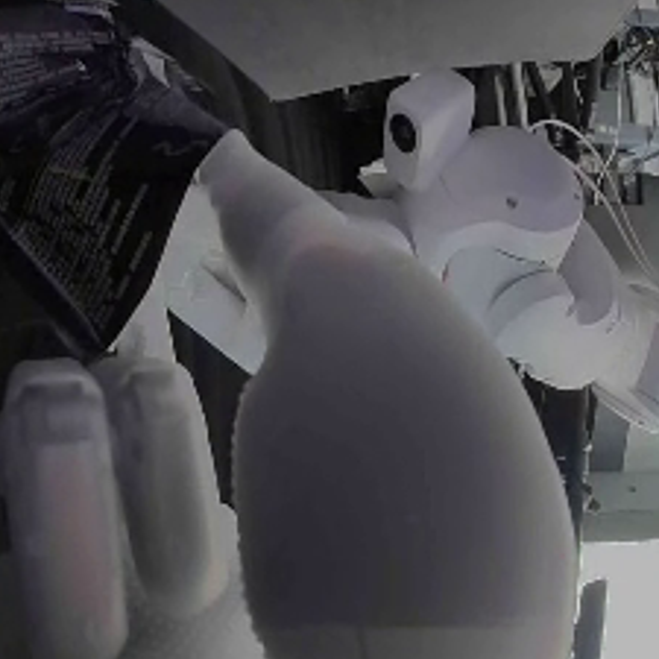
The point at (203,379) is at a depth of 104.3 cm.
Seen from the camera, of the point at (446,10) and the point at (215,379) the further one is the point at (215,379).
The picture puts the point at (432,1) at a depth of 43.4 cm.
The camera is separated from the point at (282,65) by 56.5 cm.
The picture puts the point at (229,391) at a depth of 122.5 cm.
